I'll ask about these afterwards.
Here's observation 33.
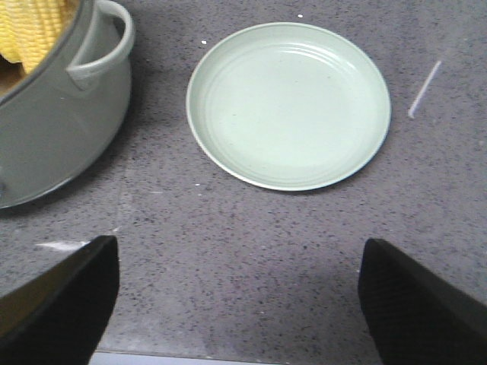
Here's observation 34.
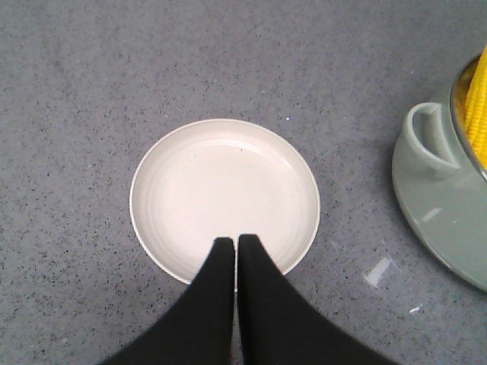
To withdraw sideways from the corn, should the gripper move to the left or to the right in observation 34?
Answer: left
